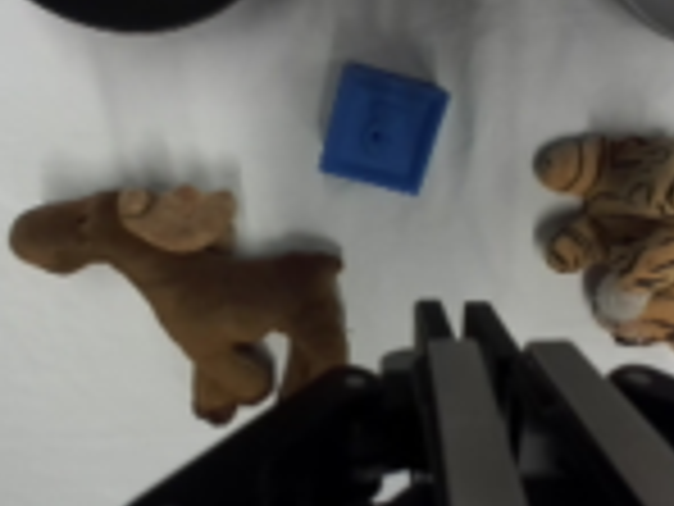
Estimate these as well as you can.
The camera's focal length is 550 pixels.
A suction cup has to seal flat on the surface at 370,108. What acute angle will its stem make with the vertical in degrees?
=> approximately 4°
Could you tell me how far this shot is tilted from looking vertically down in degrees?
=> approximately 21°
